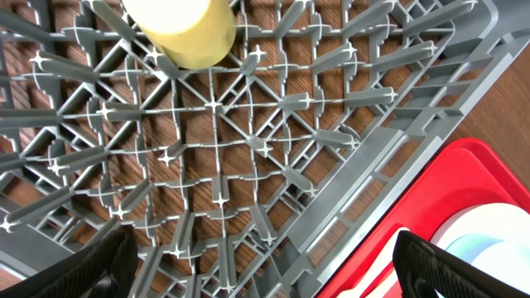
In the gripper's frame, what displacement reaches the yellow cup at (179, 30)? left by 54 mm, up by 66 mm, forward by 113 mm
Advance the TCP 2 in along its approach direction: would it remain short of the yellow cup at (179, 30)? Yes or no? yes
